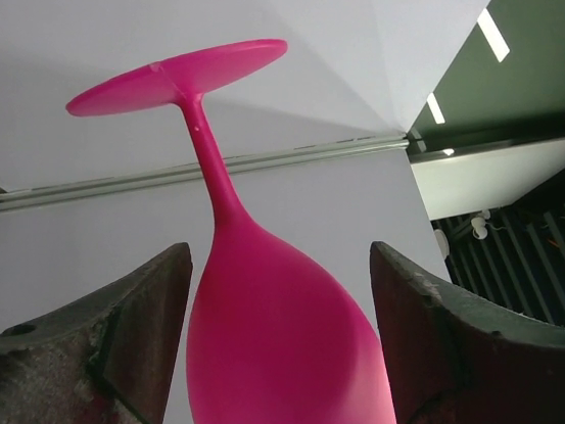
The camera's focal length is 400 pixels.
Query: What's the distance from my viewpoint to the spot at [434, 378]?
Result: 8.7 centimeters
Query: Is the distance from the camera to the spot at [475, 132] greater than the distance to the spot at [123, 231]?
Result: yes
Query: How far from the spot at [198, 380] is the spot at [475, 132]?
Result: 186.6 centimeters
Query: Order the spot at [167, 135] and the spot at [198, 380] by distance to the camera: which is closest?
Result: the spot at [198, 380]
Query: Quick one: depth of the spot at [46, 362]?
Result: 6.1 centimeters
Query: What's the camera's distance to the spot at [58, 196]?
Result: 87.5 centimeters
